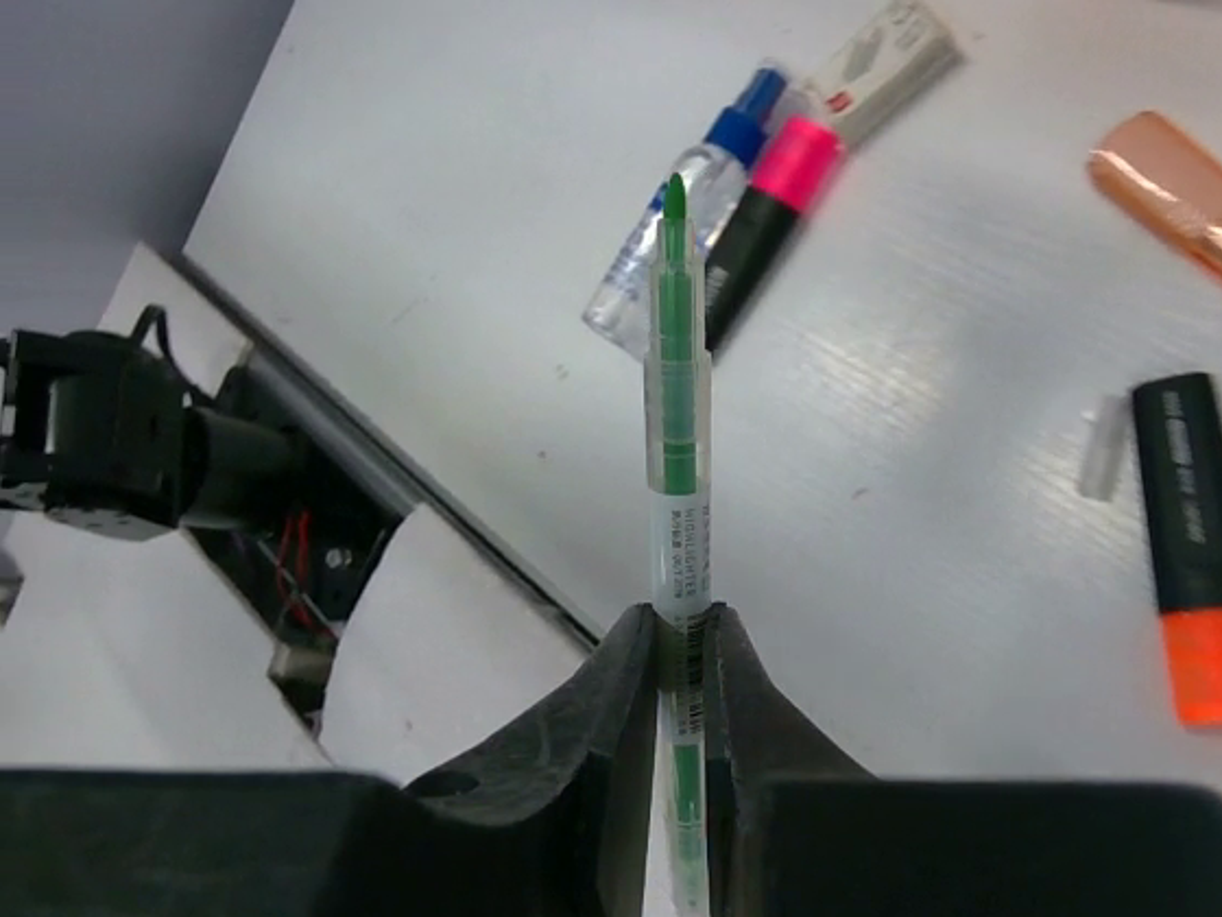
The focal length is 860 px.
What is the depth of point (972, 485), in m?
0.298
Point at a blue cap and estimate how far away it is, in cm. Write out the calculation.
Pixel: (736, 129)
Edges: (728, 151), (777, 71)
Apparent size = sqrt((777 - 728)^2 + (151 - 71)^2) = 94 px
True size ≈ 3.7 cm
Distance = focal length * true size / apparent size = 860 * 3.7 / 94 = 33.9 cm
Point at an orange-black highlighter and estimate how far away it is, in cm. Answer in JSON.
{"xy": [1212, 612], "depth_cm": 24.2}
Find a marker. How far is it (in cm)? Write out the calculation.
Pixel: (799, 158)
Edges: (732, 216), (782, 247)
Apparent size = sqrt((782 - 732)^2 + (247 - 216)^2) = 59 px
True size ≈ 2.5 cm
Distance = focal length * true size / apparent size = 860 * 2.5 / 59 = 36.4 cm
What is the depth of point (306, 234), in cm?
53.7
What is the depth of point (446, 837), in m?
0.041
